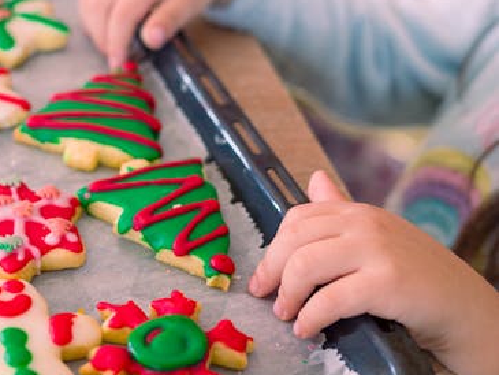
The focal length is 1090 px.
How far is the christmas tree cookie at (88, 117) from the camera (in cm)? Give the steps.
Opposite edges: (17, 140), (148, 90)
Real size ≈ 10.2 cm
Apparent size = √((148 − 17)² + (140 − 90)²) = 140 px
Depth = focal length × real size ÷ apparent size = 1090 × 10.2 ÷ 140 = 79.4 cm
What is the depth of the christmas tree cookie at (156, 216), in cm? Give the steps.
Opposite edges: (81, 188), (230, 283)
Real size ≈ 11.4 cm
Apparent size = √((230 − 81)² + (283 − 188)²) = 177 px
Depth = focal length × real size ÷ apparent size = 1090 × 11.4 ÷ 177 = 70.2 cm
